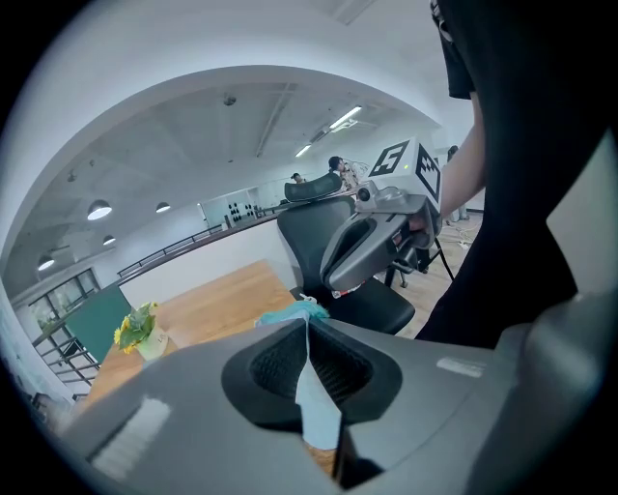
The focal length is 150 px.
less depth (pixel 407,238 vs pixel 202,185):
pixel 407,238
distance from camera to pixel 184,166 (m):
3.43
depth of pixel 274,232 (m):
0.87
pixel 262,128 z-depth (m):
3.15
